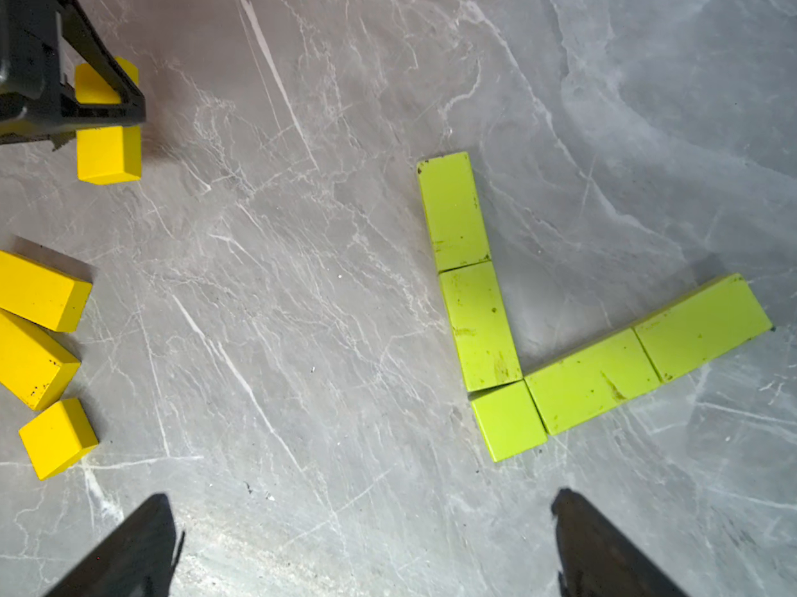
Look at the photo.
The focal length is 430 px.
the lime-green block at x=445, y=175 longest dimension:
6 cm.
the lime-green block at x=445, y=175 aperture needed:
3 cm.
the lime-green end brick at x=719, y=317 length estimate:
6 cm.
